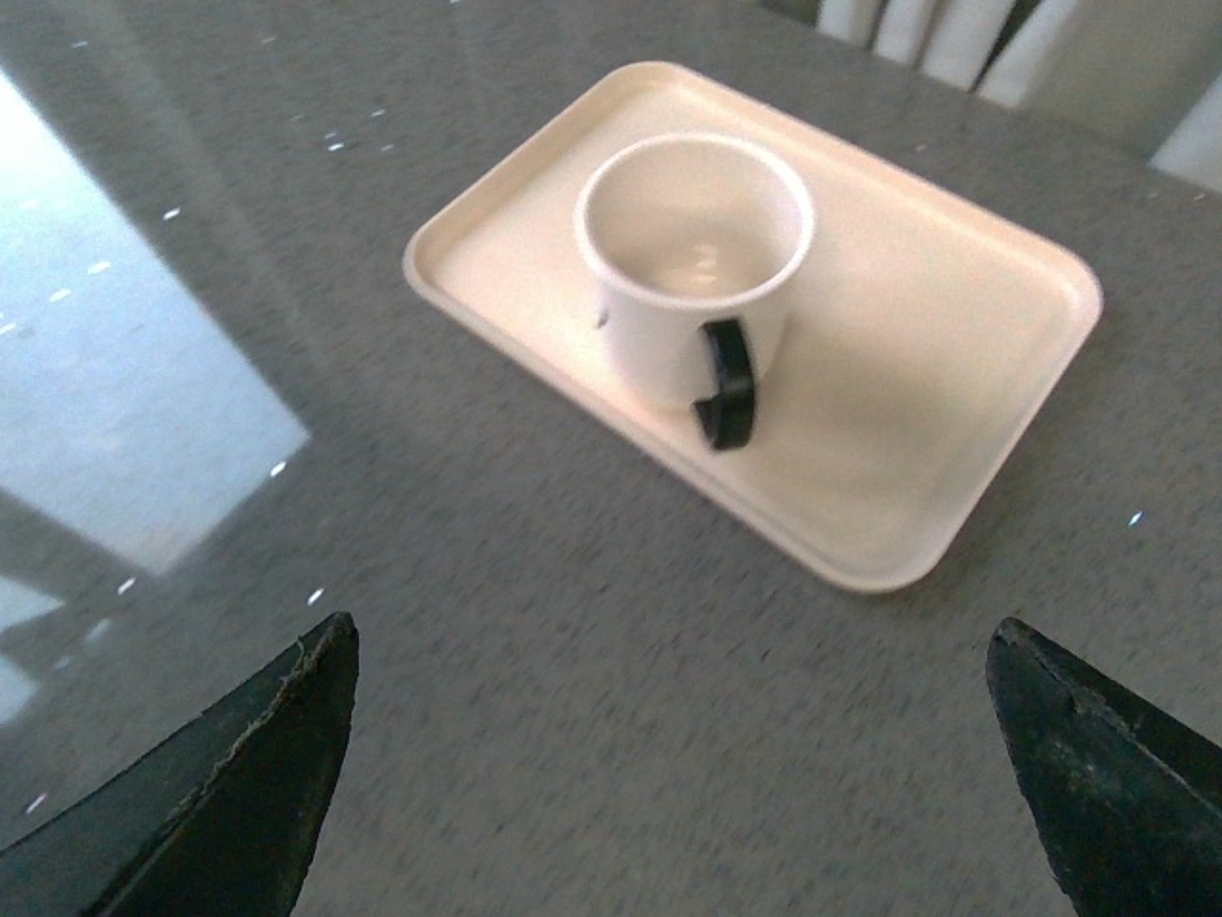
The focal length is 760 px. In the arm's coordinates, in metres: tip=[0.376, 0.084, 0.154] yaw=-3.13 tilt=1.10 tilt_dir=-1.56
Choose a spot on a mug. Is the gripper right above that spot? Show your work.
Mug: pixel (694, 220)
Where the gripper would land: (628, 840)
Offset right in the picture ≈ 0.030 m
Offset up in the picture ≈ 0.256 m
Picture right, in the arm's axes = (cos(yaw), sin(yaw)) = (cos(-3.13), sin(-3.13)) = (-1.000, -0.012)
Picture up, in the arm's axes = (-sin(yaw), cos(yaw)) = (0.012, -1.000)
Move = offset right · picture right + offset up · picture up = 0.030 · (-1.000, -0.012) + 0.256 · (0.012, -1.000) = (-0.027, -0.256) m
Goal = tip + move = (0.376, 0.084) + (-0.027, -0.256) = (0.349, -0.172) m
Distance to move = √((-0.027)² + (-0.256)²) = 0.257 m
Lined up (within 0.02 m)? 0.257 ≥ 0.02, so no
